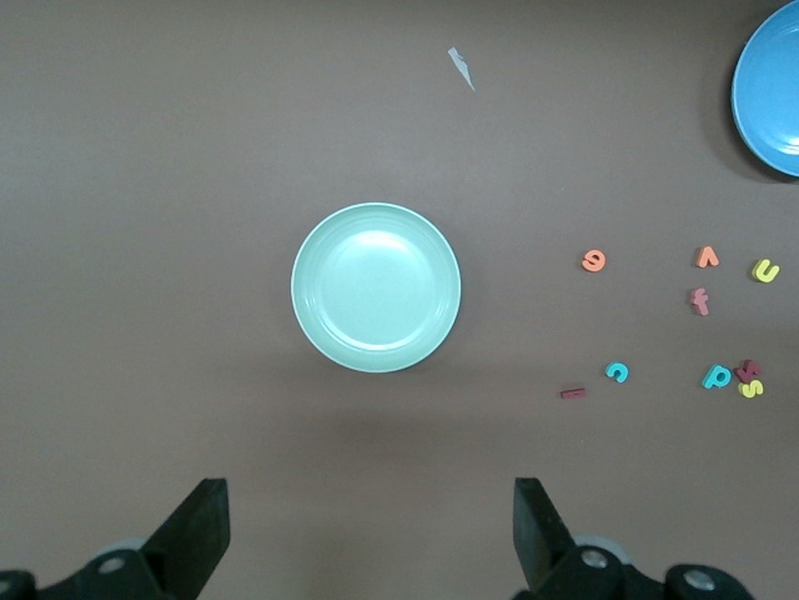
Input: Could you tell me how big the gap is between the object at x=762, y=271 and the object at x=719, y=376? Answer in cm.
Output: 11 centimeters
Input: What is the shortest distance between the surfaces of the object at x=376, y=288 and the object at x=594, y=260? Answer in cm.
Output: 15 centimeters
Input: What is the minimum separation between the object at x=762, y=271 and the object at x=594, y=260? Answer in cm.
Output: 18 centimeters
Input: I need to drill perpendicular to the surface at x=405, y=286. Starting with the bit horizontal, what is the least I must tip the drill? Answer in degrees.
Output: 89 deg
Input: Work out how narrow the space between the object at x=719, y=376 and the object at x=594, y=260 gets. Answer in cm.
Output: 19 centimeters
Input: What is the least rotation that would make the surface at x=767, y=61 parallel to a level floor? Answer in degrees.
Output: 6 deg
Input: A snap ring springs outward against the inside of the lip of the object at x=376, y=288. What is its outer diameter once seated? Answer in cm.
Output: 18 centimeters
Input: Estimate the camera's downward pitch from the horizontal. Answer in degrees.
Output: 84 deg
